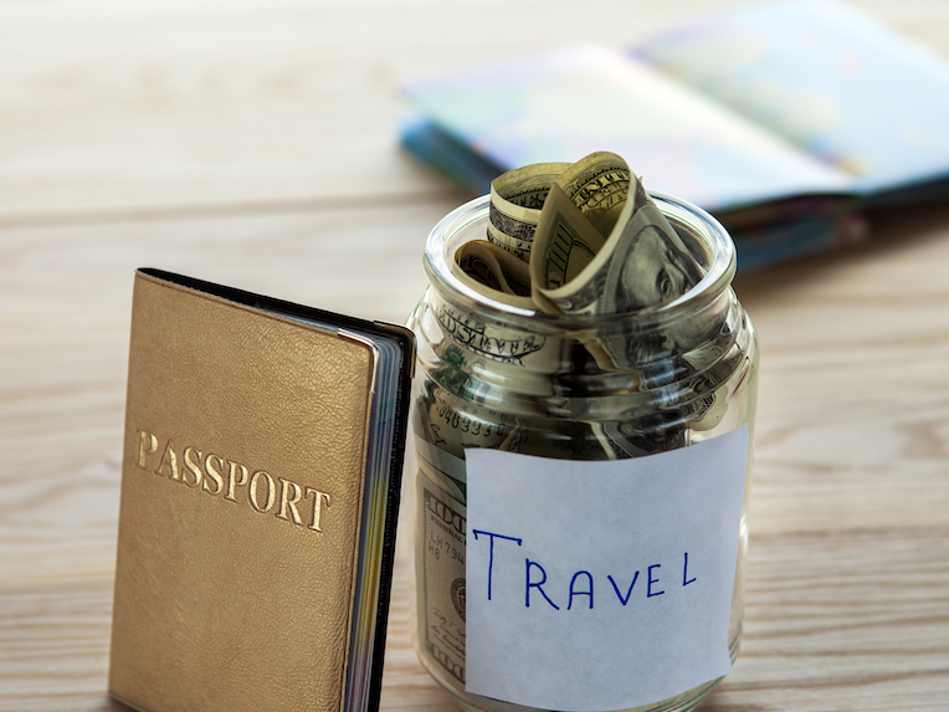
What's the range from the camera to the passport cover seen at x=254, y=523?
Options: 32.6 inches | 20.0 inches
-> 20.0 inches
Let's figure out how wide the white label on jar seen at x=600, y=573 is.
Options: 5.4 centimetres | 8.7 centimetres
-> 8.7 centimetres
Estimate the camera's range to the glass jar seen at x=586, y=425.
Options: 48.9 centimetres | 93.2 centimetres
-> 48.9 centimetres
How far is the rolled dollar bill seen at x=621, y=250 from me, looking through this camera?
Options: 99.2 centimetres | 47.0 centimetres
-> 47.0 centimetres
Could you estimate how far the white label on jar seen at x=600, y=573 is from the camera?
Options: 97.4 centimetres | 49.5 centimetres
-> 49.5 centimetres
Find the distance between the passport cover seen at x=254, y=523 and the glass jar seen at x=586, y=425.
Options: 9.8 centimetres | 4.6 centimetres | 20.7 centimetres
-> 9.8 centimetres
